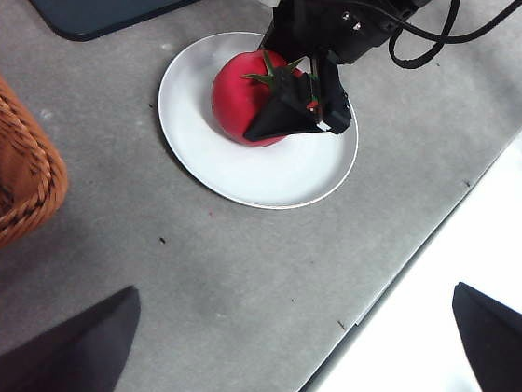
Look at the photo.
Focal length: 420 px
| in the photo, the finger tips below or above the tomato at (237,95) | below |
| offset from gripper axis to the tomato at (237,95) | 4.9 centimetres to the left, then 2.6 centimetres up |
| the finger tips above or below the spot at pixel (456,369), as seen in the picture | above |
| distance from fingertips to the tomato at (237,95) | 24.2 centimetres |
